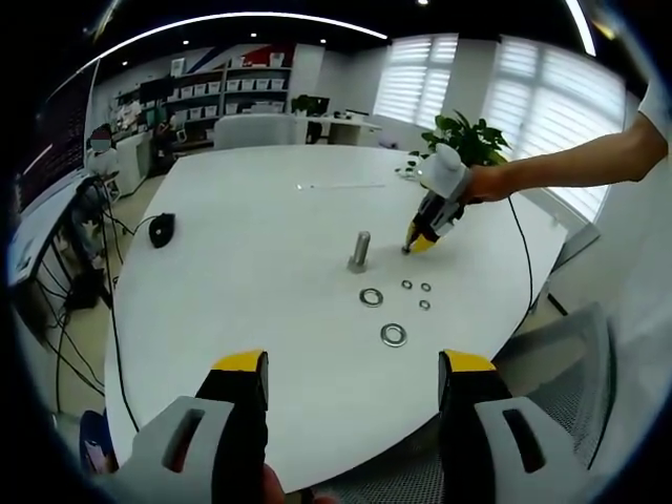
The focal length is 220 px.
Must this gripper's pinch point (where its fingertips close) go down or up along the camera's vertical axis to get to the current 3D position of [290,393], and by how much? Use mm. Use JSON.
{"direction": "down", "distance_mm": 82}

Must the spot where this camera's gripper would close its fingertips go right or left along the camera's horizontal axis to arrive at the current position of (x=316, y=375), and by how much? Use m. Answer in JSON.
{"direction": "left", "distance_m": 0.037}

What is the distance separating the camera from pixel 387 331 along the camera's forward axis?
278 mm

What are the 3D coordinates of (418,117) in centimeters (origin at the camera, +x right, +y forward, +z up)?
(109.4, 279.6, 215.0)

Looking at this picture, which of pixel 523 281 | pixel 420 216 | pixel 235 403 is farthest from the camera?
pixel 523 281

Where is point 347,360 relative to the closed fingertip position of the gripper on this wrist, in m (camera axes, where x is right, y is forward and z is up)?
(-0.004, 0.122, -0.061)

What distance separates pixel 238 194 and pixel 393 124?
143.00 inches

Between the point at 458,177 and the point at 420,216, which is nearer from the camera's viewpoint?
the point at 458,177

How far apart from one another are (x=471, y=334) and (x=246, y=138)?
116.6cm

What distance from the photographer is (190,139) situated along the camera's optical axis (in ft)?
10.178

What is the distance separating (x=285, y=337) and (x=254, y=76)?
16.014 feet

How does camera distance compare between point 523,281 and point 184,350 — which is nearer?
point 184,350

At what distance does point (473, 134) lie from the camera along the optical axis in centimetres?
75.2

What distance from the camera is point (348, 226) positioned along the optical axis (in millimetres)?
467

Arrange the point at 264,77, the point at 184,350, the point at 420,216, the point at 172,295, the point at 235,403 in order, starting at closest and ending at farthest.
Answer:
the point at 235,403 → the point at 184,350 → the point at 172,295 → the point at 420,216 → the point at 264,77

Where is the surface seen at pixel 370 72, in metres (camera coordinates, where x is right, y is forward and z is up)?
(0.469, 3.355, 3.745)

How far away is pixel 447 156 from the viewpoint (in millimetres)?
266

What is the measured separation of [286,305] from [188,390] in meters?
0.171

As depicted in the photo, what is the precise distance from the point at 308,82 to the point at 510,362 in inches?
196.57

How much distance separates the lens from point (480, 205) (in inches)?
32.01

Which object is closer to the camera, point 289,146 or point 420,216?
point 420,216

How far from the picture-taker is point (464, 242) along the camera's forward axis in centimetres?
51.0

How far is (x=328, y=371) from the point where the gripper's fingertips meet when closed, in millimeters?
129

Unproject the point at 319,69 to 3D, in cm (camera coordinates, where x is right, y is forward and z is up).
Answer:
(-55.7, 331.7, 382.3)

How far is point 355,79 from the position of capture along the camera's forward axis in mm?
3756

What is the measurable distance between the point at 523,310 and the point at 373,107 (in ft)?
14.451

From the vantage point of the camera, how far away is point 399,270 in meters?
0.379
